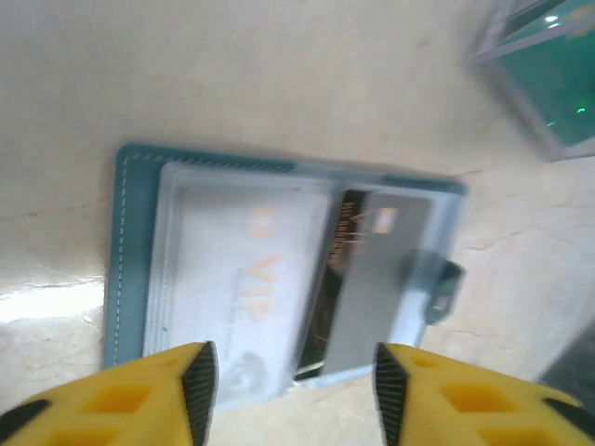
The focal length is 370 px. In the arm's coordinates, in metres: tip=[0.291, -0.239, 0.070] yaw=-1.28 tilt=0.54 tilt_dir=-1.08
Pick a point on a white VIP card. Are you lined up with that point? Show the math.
White VIP card: at (241, 280)
Spot straight below the gripper: (234, 291)
Error right in the image: about 0.003 m
Error up in the image: about 0.003 m
Image right, in the arm's axes = (cos(yaw), sin(yaw)) = (cos(-1.28), sin(-1.28)) = (0.287, -0.958)
Image up, in the arm's axes = (-sin(yaw), cos(yaw)) = (0.958, 0.287)
Move = error right * image right + error up * image up = 0.003 * (0.287, -0.958) + 0.003 * (0.958, 0.287) = (0.004, -0.002) m
New position = tip + move = (0.291, -0.239) + (0.004, -0.002) = (0.295, -0.241) m
Distance to move = sqrt(0.004^2 + (-0.002)^2) = 0.004 m
Lined up (within 0.02 m)? 0.004 < 0.02, so yes
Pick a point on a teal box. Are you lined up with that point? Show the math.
Teal box: at (548, 75)
Spot straight below the gripper: (234, 291)
Error right in the image: about 0.143 m
Error up in the image: about 0.071 m
Image right, in the arm's axes = (cos(yaw), sin(yaw)) = (cos(-1.28), sin(-1.28)) = (0.287, -0.958)
Image up, in the arm's axes = (-sin(yaw), cos(yaw)) = (0.958, 0.287)
Move = error right * image right + error up * image up = 0.143 * (0.287, -0.958) + 0.071 * (0.958, 0.287) = (0.109, -0.117) m
New position = tip + move = (0.291, -0.239) + (0.109, -0.117) = (0.400, -0.356) m
Distance to move = sqrt(0.109^2 + (-0.117)^2) = 0.160 m
Lined up (within 0.02 m)? 0.160 >= 0.02, so no
